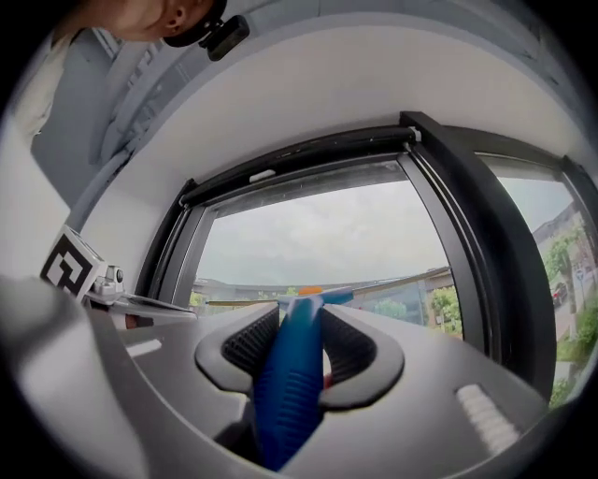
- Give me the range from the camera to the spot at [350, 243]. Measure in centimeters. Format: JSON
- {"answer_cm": 31}
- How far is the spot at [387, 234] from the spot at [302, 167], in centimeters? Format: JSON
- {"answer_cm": 26}
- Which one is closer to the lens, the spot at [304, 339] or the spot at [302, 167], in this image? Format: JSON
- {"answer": "spot at [304, 339]"}
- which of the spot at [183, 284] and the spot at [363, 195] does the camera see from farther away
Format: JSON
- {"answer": "spot at [183, 284]"}
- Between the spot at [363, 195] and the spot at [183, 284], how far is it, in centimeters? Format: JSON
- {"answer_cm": 67}
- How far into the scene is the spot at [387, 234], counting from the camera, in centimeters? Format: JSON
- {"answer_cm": 28}
